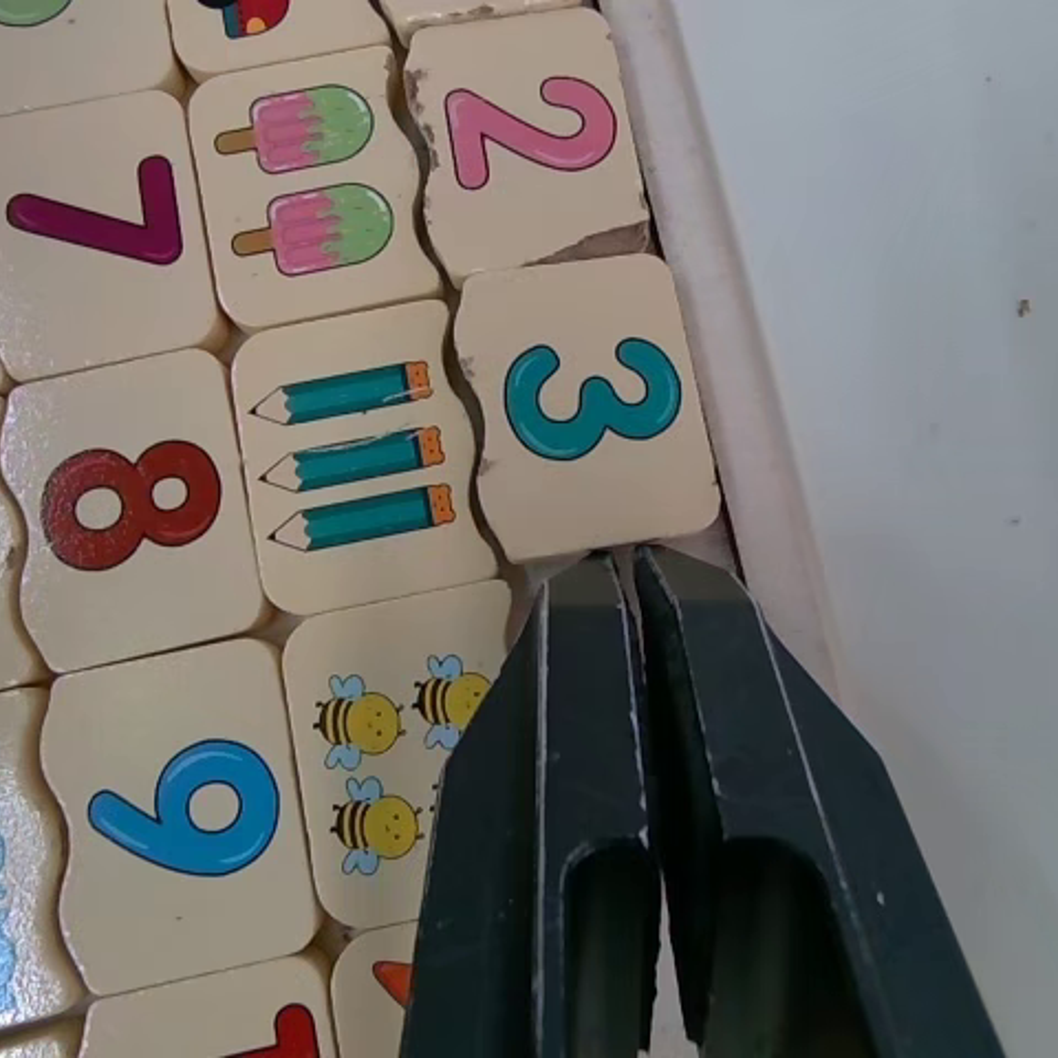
Quick one: depth of the tile at [124, 474]? Roughly is fine. Tell me briefly.
About 0.10 meters.
